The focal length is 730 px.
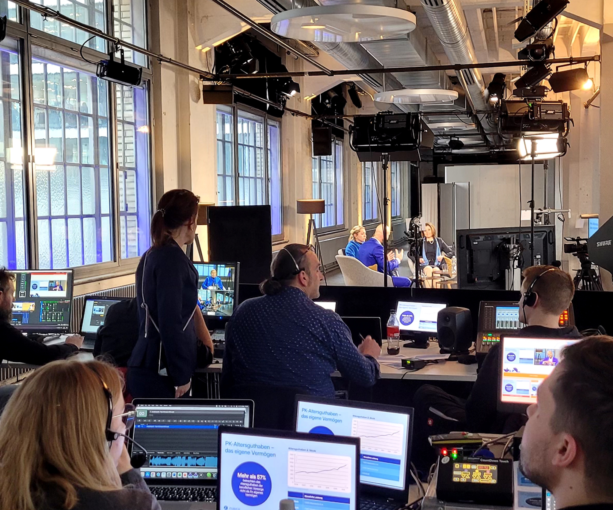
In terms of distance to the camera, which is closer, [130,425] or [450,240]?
[130,425]

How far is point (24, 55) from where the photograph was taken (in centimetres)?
582

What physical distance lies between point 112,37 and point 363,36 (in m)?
2.51

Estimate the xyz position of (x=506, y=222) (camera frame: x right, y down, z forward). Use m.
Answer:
(4.71, -0.78, 17.16)

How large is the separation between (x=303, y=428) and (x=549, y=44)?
6058 mm

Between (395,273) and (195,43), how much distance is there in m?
3.83

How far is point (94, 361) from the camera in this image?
164 centimetres

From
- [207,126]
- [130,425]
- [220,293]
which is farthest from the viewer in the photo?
[207,126]

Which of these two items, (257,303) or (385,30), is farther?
(385,30)

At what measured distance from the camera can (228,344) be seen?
3227mm

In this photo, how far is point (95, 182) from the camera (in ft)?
22.9

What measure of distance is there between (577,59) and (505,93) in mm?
7714

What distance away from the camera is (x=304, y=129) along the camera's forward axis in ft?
42.5

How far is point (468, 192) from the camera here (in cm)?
1756

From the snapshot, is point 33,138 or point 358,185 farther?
point 358,185

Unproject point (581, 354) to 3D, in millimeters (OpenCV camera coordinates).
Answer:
(487, 177, 1287)

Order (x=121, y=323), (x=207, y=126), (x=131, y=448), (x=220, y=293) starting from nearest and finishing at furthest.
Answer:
(x=131, y=448)
(x=121, y=323)
(x=220, y=293)
(x=207, y=126)

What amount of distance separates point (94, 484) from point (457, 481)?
1.11 meters

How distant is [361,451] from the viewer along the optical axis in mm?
2223

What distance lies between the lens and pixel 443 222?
710 inches

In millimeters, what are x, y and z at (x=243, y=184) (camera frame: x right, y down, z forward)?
(-943, -1063, 10883)

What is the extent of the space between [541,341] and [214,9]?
6.36m

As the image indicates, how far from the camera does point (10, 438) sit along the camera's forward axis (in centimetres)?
144
